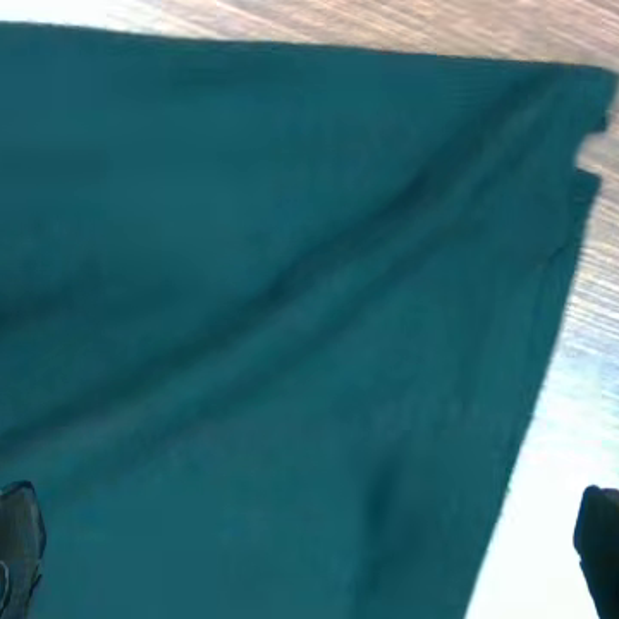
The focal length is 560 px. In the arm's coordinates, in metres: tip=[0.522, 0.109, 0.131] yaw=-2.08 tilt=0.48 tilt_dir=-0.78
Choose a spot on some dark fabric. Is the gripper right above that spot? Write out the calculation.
Dark fabric: pixel (176, 265)
Spot straight below the gripper: (276, 403)
Offset right in the picture: about -0.041 m
Offset up in the picture: about 0.056 m
Picture right, in the arm's axes = (cos(yaw), sin(yaw)) = (cos(-2.08), sin(-2.08)) = (-0.487, -0.873)
Picture up, in the arm's axes = (-sin(yaw), cos(yaw)) = (0.873, -0.487)
Move = offset right * picture right + offset up * picture up = -0.041 * (-0.487, -0.873) + 0.056 * (0.873, -0.487) = (0.069, 0.009) m
Target = tip + move = (0.522, 0.109) + (0.069, 0.009) = (0.591, 0.118) m
Distance to move = sqrt(0.069^2 + 0.009^2) = 0.070 m
Lined up (within 0.02 m)? 0.070 >= 0.02, so no
